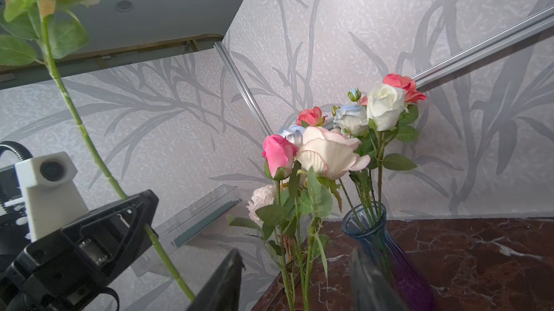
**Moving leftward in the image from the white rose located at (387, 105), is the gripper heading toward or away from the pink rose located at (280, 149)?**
toward

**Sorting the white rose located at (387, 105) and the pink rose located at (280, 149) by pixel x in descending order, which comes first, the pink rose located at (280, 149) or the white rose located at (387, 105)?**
the white rose

